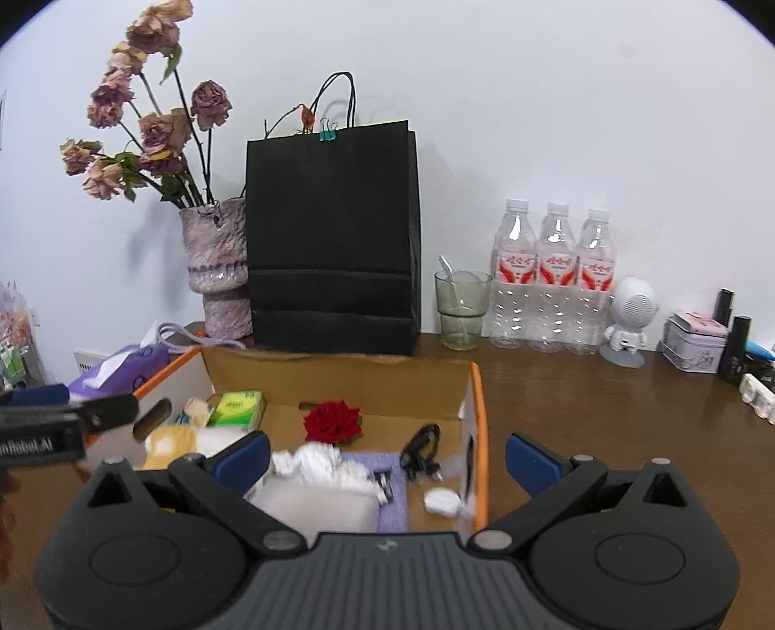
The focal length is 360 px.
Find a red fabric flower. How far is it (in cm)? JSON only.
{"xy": [332, 423], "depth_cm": 33.7}
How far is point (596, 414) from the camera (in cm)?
37.5
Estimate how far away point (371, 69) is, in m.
0.44
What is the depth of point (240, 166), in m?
0.56
